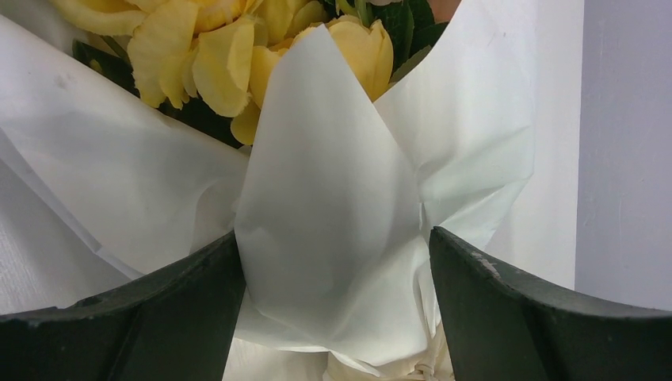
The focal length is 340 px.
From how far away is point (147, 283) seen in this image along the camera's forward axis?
8.6 cm

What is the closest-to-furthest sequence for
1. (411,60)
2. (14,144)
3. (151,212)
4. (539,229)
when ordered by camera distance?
(14,144)
(151,212)
(411,60)
(539,229)

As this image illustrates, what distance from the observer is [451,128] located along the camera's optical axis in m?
0.134

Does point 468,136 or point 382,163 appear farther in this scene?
point 468,136

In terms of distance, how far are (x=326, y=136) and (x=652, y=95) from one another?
572mm

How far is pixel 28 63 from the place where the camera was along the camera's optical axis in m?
0.091

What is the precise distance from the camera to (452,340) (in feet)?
0.379

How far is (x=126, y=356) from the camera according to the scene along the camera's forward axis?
0.064 meters

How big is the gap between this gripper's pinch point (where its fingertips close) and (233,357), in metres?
0.071

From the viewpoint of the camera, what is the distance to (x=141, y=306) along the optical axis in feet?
0.228

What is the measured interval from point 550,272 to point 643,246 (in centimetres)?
22.9

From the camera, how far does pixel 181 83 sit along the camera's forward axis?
10.6cm

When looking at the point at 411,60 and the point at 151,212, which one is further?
the point at 411,60

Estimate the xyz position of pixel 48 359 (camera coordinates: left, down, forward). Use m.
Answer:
(0.044, 0.025, 0.051)

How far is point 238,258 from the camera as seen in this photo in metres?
0.129

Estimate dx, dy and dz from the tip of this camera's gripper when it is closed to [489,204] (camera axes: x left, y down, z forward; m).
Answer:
(-0.068, -0.013, 0.004)

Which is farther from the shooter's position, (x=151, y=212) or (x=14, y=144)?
(x=151, y=212)

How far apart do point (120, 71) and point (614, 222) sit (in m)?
0.670

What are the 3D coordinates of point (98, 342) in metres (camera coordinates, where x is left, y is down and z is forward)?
(0.041, 0.025, 0.057)

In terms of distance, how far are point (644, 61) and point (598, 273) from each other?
0.338m

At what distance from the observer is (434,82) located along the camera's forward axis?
12.7cm

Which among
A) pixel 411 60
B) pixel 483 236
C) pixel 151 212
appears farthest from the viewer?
pixel 483 236

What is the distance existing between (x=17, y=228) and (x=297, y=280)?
83 millimetres

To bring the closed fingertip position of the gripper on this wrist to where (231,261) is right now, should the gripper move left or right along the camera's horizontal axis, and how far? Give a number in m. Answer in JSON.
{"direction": "left", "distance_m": 0.037}

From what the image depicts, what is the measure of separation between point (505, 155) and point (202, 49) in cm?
12.9

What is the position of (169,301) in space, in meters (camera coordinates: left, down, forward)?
(0.040, 0.026, 0.080)

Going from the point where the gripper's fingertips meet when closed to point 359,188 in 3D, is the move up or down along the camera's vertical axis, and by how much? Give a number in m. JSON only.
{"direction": "up", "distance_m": 0.020}
